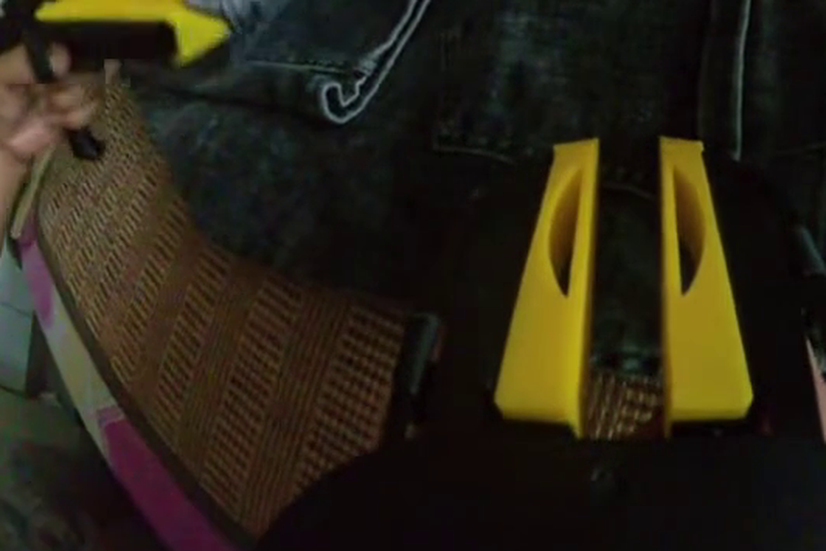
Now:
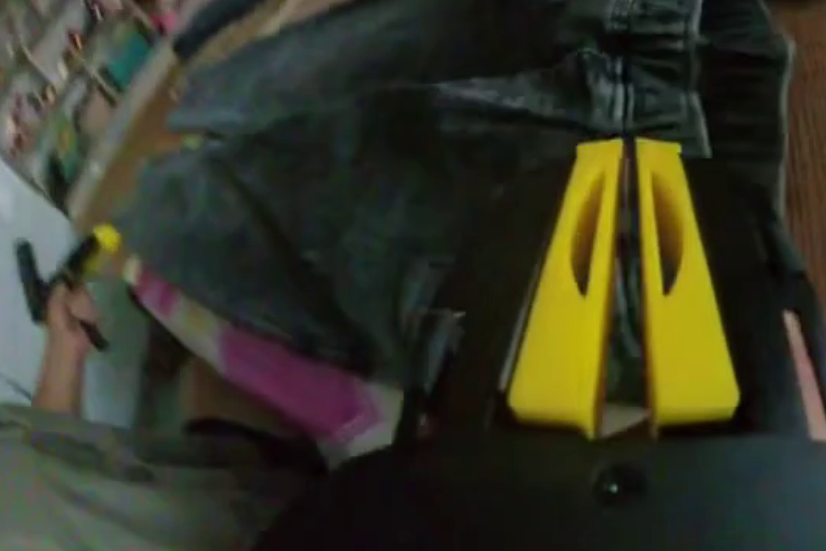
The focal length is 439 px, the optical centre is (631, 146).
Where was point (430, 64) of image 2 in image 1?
[413, 85]
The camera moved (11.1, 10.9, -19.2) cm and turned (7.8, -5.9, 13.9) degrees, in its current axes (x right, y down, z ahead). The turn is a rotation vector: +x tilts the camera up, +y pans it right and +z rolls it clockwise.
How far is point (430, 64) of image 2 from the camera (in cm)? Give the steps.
In image 1: (413, 85)
Lens distortion: too large to triangulate
Estimated depth ≈ 42.4 cm
